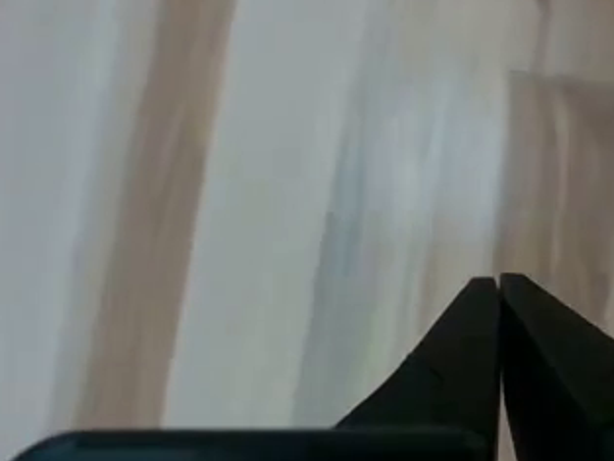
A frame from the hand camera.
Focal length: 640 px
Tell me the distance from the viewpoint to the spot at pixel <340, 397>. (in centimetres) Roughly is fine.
20 cm
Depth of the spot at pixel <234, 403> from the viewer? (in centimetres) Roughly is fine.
22 cm
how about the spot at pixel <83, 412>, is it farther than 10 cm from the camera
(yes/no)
yes
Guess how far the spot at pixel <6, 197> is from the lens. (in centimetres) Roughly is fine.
25 cm
